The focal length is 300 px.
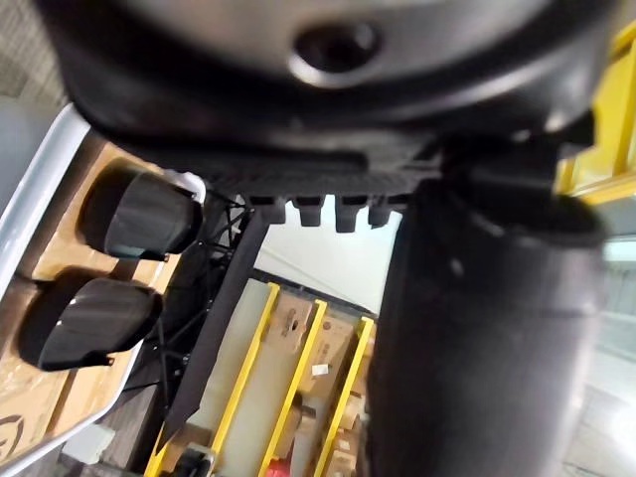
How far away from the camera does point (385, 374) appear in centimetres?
5.4

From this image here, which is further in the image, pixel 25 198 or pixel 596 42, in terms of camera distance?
pixel 25 198

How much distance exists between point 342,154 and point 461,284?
30 mm

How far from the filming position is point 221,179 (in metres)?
0.066

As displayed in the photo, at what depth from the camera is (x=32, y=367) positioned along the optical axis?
16.33 inches

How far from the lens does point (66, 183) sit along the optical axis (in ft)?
1.199

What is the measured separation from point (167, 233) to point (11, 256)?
0.821 feet

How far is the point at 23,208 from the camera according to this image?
1.094 ft

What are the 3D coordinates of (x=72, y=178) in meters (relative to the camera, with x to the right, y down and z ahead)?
(-0.324, -0.096, 0.368)

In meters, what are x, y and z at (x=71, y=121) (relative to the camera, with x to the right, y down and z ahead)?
(-0.312, -0.160, 0.351)

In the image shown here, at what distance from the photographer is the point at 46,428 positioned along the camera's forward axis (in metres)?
0.474

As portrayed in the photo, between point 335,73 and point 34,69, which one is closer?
point 335,73

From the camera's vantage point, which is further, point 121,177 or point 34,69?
point 34,69

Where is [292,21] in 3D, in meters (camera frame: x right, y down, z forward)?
(-0.005, -0.030, 0.037)

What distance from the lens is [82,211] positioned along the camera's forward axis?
396 mm

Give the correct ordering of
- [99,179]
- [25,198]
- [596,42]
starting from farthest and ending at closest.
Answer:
[99,179], [25,198], [596,42]

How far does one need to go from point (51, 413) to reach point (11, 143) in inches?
16.68

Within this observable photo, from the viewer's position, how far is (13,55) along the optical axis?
710 millimetres

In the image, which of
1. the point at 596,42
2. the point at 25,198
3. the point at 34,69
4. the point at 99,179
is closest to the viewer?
the point at 596,42

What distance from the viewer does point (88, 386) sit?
558 millimetres

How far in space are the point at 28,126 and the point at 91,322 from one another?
0.911 feet

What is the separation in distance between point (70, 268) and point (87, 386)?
11.25 inches

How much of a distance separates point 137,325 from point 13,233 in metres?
0.296
